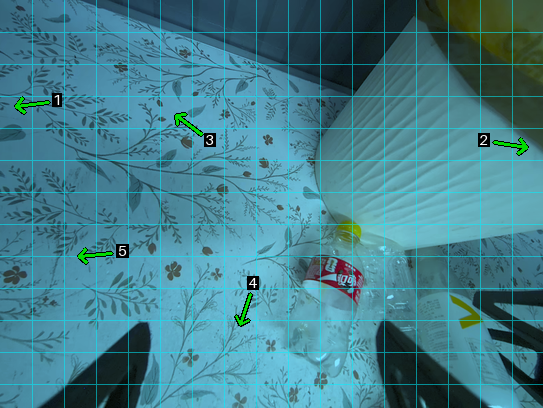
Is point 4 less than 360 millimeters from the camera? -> Yes
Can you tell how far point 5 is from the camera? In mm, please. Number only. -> 209
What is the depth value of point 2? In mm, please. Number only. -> 155
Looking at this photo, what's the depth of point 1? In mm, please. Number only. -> 231
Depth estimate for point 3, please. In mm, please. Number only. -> 299
